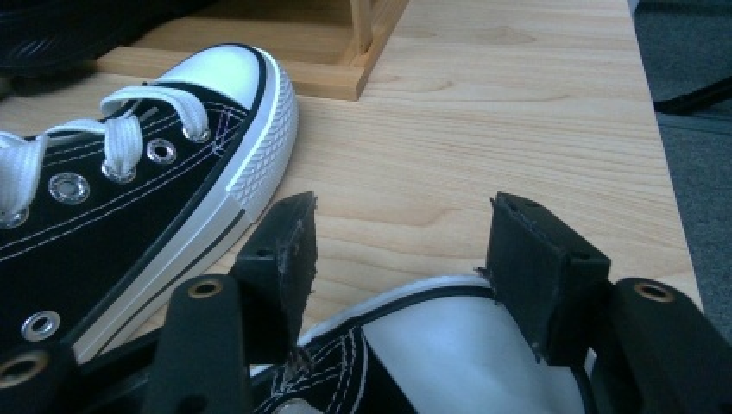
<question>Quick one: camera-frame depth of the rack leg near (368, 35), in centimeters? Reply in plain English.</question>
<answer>From the viewpoint of this photo, the rack leg near (368, 35) is 24.1 cm away.</answer>
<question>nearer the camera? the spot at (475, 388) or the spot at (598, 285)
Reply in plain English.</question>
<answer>Weighing the spot at (475, 388) against the spot at (598, 285) for camera distance, the nearer is the spot at (598, 285).</answer>
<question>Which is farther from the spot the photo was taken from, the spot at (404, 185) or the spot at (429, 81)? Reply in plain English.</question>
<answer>Of the two, the spot at (404, 185) and the spot at (429, 81), the farther is the spot at (429, 81).</answer>
